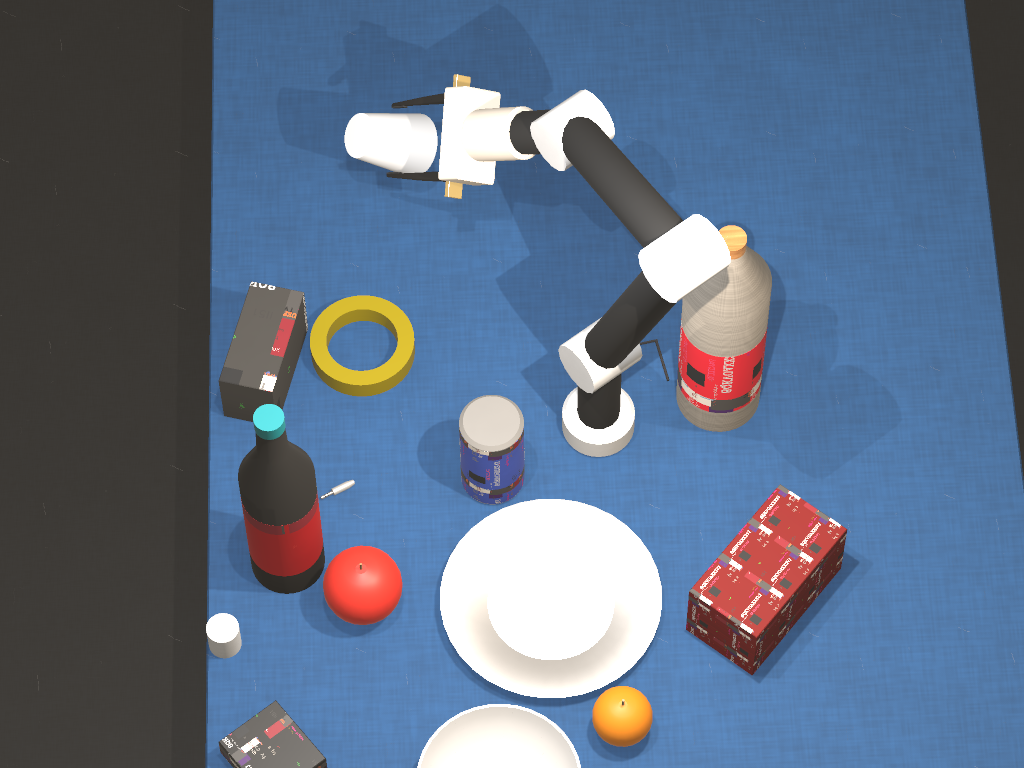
distance camera the spot at pixel <456, 599>
Report lengths in cm.
357
Need depth of the spot at pixel <291, 748> from the camera. Report lengths in cm.
348
What distance is the box located at <765, 579> from the camera at, in cm?
350
How far is the cup located at <392, 140> from me, looking through this camera, in cm?
369
